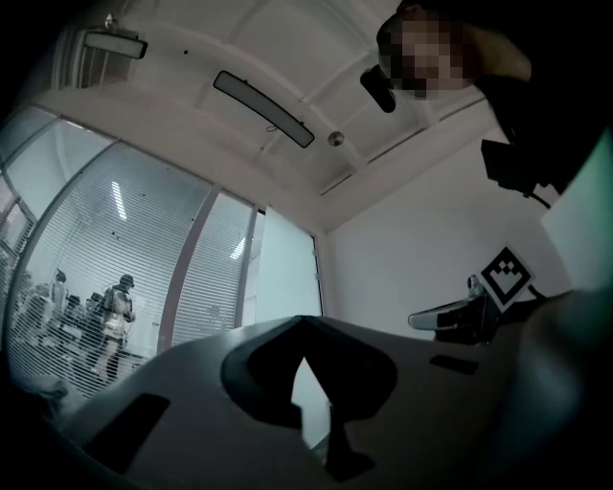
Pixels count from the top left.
Out of the surface at <247, 245> and the surface at <392, 231>, which is closer in? Answer: The surface at <247, 245>
Out of the surface at <428, 320> and the surface at <371, 254>, which is closer in? Answer: The surface at <428, 320>
Out of the surface at <316, 300> and the surface at <404, 145>, which is closer in? Answer: The surface at <316, 300>
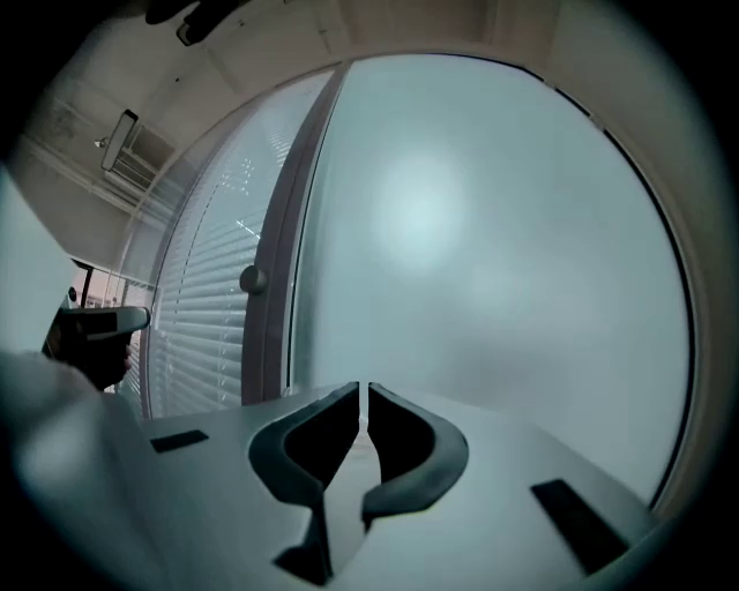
Out of the surface at <471, 244> and the surface at <338, 219>, which is closer in? Answer: The surface at <471, 244>
Out of the surface at <392, 140> and the surface at <478, 159>, which is closer in? Answer: The surface at <478, 159>
